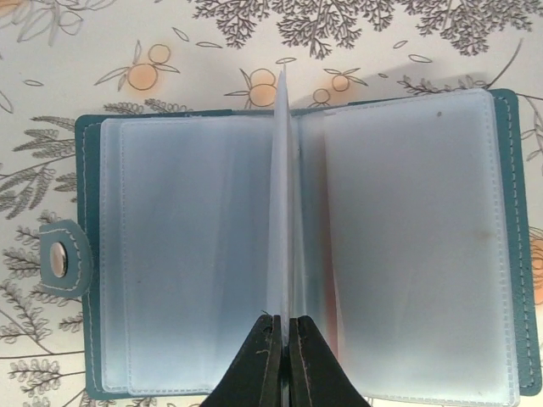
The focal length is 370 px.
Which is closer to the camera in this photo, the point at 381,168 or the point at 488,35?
the point at 381,168

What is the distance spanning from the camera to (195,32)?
14.3 cm

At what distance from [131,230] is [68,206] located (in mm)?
35

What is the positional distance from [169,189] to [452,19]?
127 millimetres

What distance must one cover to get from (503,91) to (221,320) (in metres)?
0.126

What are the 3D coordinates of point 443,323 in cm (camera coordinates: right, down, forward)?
(5.3, 3.7, 11.2)

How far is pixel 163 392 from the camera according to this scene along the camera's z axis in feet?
0.415

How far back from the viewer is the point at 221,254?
0.408 ft

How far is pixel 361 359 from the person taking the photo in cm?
11.8

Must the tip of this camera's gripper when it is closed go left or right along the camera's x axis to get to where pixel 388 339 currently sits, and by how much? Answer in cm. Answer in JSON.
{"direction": "right", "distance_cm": 3.3}

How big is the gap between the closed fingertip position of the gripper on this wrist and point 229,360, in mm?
39

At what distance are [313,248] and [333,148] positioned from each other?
0.034 metres

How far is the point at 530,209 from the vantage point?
0.454 ft

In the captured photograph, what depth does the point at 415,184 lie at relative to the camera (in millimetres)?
115

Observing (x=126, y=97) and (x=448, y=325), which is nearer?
(x=448, y=325)

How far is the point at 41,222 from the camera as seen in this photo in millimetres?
141

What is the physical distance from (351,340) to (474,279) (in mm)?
43

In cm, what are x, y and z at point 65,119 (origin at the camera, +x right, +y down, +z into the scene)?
(-7.9, -3.2, 14.3)

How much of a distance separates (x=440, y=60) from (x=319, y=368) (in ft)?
0.423

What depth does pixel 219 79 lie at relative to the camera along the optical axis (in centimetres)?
14.2

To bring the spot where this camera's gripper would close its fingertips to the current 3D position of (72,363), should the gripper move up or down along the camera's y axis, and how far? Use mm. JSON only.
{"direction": "down", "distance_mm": 26}

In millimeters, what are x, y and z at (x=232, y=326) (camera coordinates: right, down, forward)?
(-13, 41, 124)

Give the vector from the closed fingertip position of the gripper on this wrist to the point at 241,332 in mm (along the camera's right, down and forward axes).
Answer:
(-14, 9, 28)

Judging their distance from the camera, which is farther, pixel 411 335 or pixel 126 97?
pixel 126 97

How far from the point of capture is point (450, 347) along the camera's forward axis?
11.1 centimetres
